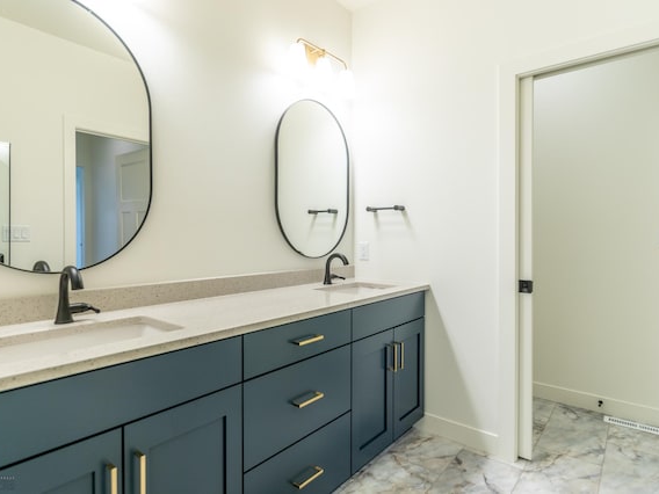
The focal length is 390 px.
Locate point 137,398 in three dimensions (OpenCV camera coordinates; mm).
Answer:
(-475, 374, 944)

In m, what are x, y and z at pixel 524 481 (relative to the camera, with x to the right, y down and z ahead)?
(0.90, 1.08, 1.81)

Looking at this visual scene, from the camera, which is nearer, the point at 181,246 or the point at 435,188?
the point at 181,246

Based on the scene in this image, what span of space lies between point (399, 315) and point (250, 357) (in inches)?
39.9

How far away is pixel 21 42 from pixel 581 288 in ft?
10.4

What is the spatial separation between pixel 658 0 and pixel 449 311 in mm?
1629

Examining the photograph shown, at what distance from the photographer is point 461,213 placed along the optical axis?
2.15 metres

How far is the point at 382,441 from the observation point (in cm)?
190

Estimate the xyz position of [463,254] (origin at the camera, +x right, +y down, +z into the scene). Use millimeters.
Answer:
(732, 41, 2144)

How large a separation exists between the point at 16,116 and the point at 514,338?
2.25 m

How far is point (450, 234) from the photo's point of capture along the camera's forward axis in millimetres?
2190

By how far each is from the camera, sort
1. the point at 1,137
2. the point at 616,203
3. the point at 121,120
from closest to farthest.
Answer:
the point at 1,137 < the point at 121,120 < the point at 616,203

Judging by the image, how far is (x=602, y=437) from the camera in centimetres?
223

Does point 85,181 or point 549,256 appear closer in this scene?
point 85,181

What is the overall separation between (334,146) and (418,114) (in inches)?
21.6

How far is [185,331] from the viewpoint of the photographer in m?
1.11

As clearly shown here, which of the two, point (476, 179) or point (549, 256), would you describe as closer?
point (476, 179)

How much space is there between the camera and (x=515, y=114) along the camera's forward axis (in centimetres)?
195

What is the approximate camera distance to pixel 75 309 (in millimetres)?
1270

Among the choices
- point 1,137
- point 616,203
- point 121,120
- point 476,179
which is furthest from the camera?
point 616,203

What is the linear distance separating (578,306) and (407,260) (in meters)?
1.27

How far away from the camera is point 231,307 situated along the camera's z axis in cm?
151

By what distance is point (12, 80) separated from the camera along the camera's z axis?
3.98 ft
